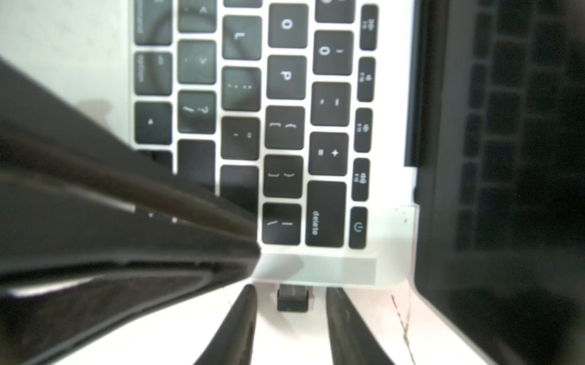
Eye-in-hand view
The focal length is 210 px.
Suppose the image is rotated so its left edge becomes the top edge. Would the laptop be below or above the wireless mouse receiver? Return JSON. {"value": "below"}
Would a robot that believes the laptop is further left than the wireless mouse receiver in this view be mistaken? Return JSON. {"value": "yes"}
